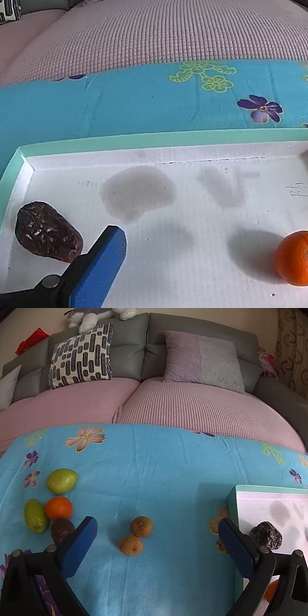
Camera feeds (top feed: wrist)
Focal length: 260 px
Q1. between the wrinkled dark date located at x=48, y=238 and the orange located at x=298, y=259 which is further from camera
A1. the wrinkled dark date

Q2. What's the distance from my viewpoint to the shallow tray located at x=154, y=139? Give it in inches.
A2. 7.9 inches

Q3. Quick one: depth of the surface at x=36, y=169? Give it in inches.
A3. 9.0 inches

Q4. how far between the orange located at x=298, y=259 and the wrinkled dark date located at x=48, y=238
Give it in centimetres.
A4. 15.8 centimetres

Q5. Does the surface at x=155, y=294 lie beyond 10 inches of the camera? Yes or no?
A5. no

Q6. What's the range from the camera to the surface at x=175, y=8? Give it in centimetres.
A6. 46.2 centimetres

